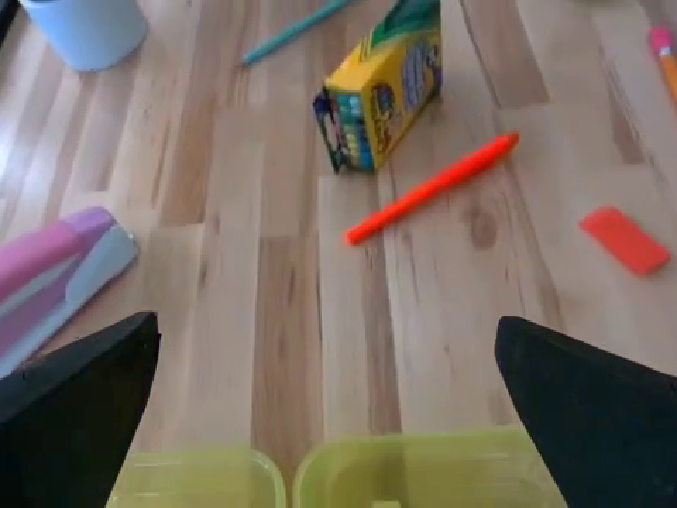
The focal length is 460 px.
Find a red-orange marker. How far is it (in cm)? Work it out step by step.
Pixel: (480, 161)
Edges: (346, 238), (518, 138)
Span in pixels = sqrt((518 - 346)^2 + (238 - 138)^2) = 199 px
Actual span ≈ 14.2 cm
Distance from the camera = focal length * actual span / span in pixels = 460 * 14.2 / 199 = 32.8 cm
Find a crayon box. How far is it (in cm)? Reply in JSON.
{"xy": [375, 92], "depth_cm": 29.9}
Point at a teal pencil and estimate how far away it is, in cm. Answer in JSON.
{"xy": [301, 23], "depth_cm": 44.4}
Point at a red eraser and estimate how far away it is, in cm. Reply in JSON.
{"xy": [614, 230], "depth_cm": 29.0}
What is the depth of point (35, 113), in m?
0.47
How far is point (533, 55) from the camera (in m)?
0.37
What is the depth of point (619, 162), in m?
0.31
